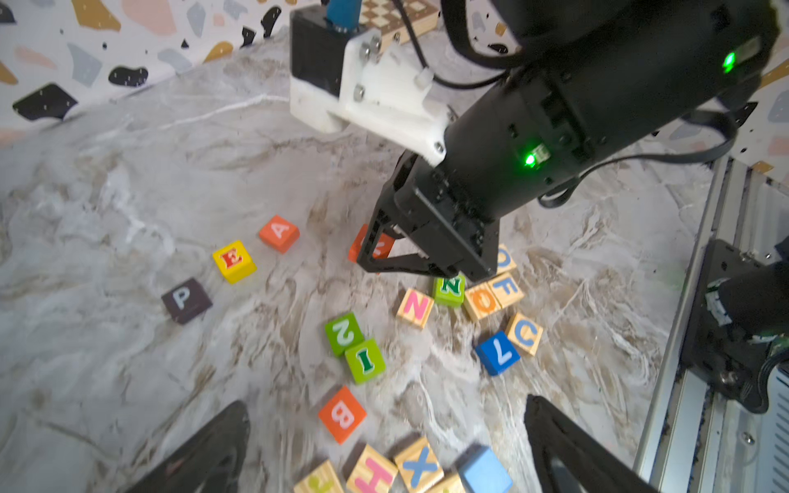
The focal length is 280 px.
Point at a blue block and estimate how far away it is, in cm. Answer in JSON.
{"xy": [497, 351], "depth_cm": 26.3}
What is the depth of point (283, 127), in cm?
39.0
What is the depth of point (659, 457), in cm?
25.4
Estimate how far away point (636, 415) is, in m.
0.27
